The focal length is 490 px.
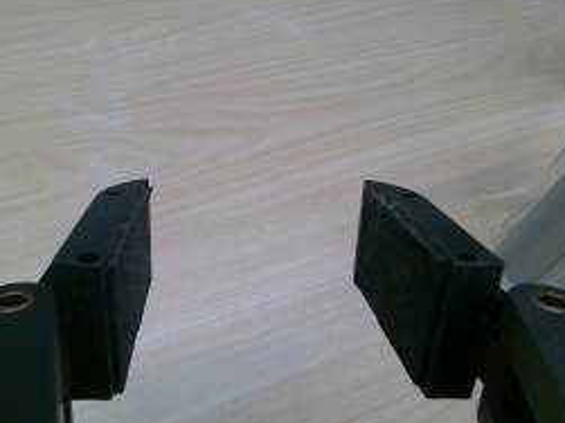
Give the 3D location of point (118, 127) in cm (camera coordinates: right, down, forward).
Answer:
(-9.0, -4.6, 26.0)

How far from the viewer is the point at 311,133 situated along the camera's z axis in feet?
0.94

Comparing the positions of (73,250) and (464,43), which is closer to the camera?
(73,250)

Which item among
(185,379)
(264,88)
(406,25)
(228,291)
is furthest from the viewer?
(406,25)

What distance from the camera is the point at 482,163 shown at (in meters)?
0.30

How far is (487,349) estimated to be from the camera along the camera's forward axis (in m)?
0.08

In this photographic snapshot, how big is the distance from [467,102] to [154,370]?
26.4cm

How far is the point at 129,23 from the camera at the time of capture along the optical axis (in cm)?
33.2

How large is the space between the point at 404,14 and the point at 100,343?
1.299 feet

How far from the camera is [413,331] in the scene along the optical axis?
0.09 metres

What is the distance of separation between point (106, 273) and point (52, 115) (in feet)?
0.71

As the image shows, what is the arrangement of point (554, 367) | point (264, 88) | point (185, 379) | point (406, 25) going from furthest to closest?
1. point (406, 25)
2. point (264, 88)
3. point (185, 379)
4. point (554, 367)

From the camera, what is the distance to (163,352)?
0.601ft

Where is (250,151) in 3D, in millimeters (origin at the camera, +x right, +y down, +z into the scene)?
(-18, -32, 267)

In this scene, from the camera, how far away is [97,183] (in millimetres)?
232

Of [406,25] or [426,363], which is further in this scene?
[406,25]

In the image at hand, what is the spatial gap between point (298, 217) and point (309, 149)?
0.168 ft

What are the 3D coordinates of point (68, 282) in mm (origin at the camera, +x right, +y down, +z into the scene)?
(-34, 11, 74)

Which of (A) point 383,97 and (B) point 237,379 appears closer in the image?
(B) point 237,379

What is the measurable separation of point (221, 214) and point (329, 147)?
8.2cm

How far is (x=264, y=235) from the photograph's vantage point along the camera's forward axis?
0.755 feet

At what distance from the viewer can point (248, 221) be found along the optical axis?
9.20 inches

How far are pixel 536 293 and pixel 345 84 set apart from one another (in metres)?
0.26
